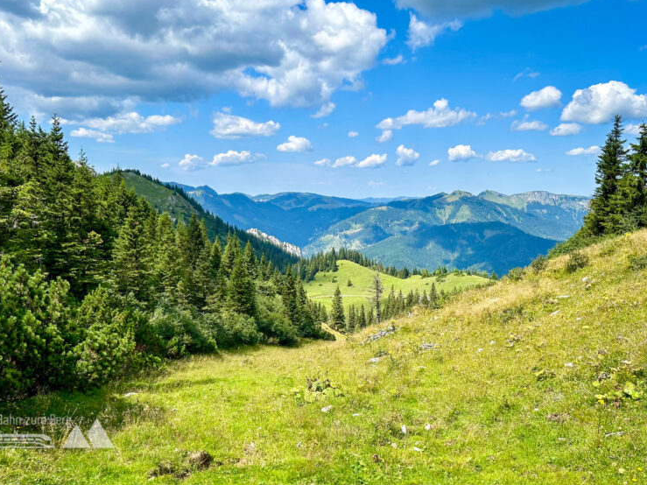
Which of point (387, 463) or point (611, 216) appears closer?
point (387, 463)

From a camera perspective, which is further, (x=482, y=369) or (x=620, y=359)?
(x=482, y=369)

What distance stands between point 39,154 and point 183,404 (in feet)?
164

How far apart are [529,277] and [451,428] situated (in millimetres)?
20123

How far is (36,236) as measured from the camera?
93.3 feet

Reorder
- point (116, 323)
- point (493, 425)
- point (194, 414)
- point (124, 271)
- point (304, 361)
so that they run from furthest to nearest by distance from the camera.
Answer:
point (124, 271) → point (304, 361) → point (116, 323) → point (194, 414) → point (493, 425)

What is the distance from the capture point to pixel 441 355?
18.1 m

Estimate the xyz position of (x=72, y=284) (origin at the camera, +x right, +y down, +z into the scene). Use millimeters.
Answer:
(-22283, 3790, 30699)

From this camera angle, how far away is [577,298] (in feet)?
61.1

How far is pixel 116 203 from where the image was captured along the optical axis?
213 feet

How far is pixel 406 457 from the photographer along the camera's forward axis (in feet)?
31.5

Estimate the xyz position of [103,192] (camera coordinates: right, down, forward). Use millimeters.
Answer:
(-38312, -8779, 60291)

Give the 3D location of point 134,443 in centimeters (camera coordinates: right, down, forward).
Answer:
(-592, 631, 1075)

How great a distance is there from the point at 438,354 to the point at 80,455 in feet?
51.8

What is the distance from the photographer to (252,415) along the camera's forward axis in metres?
13.7

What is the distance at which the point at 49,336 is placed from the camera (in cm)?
1210

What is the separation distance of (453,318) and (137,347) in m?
23.4

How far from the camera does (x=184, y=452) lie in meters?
10.1

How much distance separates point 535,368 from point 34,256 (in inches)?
1359

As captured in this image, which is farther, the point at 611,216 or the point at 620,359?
the point at 611,216

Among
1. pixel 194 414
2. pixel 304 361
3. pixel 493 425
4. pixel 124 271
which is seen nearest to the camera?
pixel 493 425

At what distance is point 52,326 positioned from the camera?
12037mm

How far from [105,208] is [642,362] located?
61.4m
